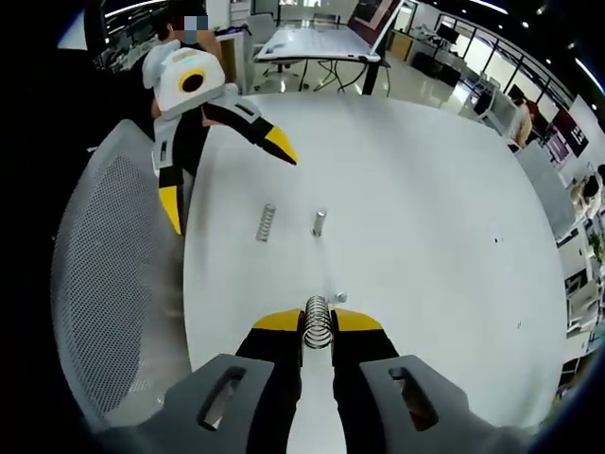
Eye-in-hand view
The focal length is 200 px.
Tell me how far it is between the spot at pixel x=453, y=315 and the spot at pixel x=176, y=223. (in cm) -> Approx. 38.1 centimeters
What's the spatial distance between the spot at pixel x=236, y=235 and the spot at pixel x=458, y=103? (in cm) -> Approx. 448.5 centimeters
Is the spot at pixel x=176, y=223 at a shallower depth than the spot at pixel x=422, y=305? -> Yep
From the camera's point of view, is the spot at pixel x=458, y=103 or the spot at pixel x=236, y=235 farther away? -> The spot at pixel x=458, y=103
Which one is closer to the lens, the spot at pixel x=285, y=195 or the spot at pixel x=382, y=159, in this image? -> The spot at pixel x=285, y=195
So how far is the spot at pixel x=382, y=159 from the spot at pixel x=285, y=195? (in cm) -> Approx. 20.3 centimeters
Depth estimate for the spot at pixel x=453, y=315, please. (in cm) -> Approx. 22.7 centimeters
